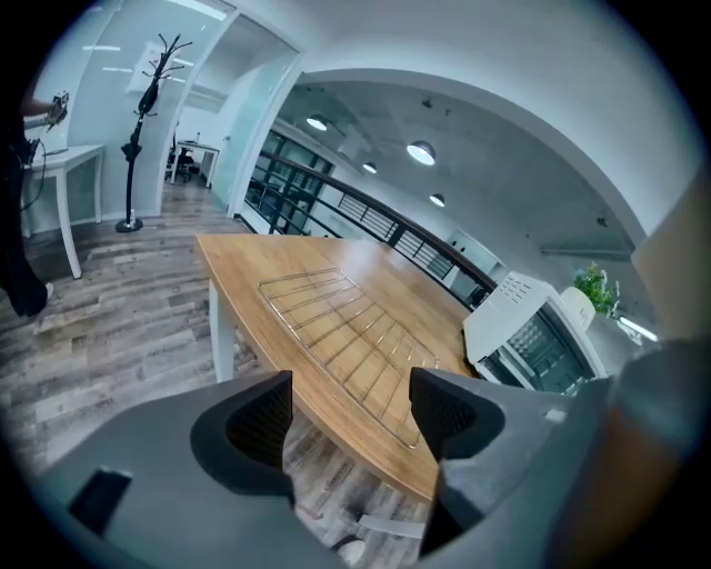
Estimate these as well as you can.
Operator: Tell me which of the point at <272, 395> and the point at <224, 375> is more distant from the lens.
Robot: the point at <224, 375>
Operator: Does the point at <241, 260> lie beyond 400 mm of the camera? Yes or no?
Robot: no
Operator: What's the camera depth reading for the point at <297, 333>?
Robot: 212 mm
